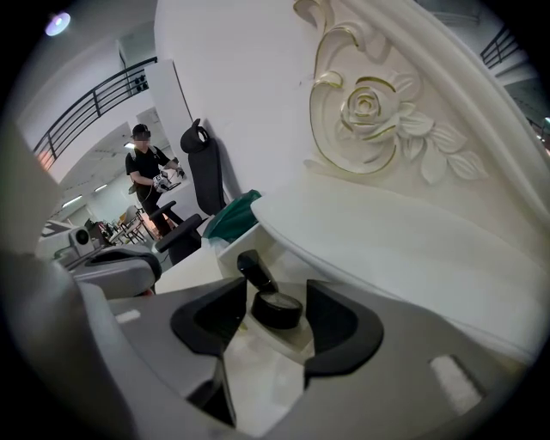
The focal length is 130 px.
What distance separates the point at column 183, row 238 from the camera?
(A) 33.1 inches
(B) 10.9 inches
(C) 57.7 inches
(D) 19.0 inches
D
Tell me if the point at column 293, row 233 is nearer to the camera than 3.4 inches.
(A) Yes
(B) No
B
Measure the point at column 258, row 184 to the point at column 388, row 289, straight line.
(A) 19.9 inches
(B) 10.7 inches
A
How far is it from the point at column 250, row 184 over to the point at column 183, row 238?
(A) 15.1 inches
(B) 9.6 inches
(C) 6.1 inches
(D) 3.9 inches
A
